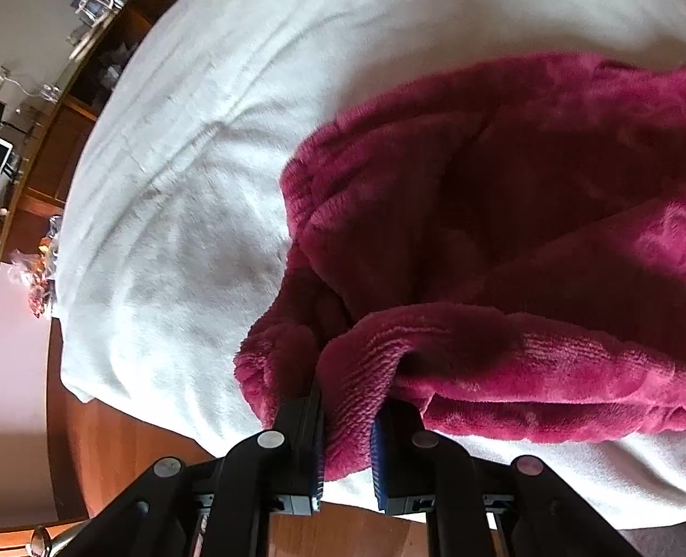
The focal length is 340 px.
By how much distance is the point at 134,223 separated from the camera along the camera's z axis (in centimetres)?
31.8

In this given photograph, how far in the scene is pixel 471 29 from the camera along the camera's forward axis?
0.22 metres

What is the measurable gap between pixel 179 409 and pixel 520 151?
0.36m

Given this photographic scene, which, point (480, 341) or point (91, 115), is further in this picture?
point (91, 115)

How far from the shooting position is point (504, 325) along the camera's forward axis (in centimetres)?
9.9

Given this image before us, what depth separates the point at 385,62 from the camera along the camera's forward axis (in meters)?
0.25

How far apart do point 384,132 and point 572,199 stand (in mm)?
123

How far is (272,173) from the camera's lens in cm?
28.3

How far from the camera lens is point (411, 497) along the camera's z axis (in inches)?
2.47

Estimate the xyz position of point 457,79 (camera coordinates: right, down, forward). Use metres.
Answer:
(0.077, -0.137, 0.196)

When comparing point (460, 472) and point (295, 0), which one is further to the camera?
point (295, 0)

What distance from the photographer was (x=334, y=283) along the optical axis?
0.525ft

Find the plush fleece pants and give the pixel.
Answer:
(544,231)

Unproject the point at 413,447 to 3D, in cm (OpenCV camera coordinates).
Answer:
(1.7, 4.0, 7.3)

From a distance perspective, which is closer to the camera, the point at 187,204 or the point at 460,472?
the point at 460,472

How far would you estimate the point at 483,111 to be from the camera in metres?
0.20

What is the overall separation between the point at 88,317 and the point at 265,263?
0.830 ft

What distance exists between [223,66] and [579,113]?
0.35m
